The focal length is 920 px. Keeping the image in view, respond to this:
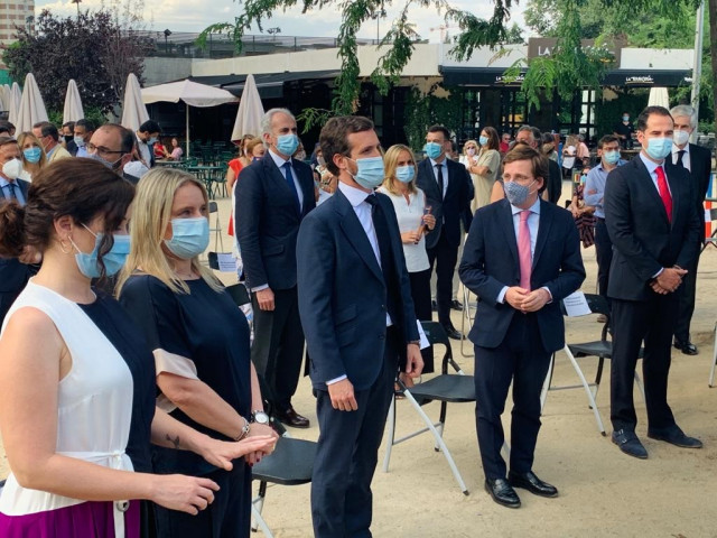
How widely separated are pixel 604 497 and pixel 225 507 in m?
2.88

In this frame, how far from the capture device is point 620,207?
5773 mm

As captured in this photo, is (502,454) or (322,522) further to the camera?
(502,454)

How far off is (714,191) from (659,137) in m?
14.6

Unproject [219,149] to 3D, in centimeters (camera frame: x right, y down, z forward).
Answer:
(-441, -377, 2903)

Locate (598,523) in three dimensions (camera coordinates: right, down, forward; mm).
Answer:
(1276, 1353, 4871)

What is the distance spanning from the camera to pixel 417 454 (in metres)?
5.92

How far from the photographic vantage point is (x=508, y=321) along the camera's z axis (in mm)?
4984

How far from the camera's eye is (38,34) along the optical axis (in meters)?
40.2

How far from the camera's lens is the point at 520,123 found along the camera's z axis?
3422 cm

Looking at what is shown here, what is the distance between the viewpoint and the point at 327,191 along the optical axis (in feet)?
33.0

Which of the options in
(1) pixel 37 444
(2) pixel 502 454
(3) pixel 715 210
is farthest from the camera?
(3) pixel 715 210

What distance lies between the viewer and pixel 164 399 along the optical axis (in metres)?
3.06

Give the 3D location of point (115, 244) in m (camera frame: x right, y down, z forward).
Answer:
(-0.65, -0.06, 2.46)

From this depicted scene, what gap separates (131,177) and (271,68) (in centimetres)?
3151

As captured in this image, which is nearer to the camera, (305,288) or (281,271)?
(305,288)

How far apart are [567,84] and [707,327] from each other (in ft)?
12.6

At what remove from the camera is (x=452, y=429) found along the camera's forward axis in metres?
6.38

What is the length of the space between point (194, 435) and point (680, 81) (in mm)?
30022

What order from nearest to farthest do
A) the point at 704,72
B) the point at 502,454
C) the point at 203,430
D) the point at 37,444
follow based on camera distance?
1. the point at 37,444
2. the point at 203,430
3. the point at 502,454
4. the point at 704,72

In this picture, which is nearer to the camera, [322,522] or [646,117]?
[322,522]

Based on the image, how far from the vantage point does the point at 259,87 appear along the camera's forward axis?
98.1ft

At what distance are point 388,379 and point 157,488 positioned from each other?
2.04 meters
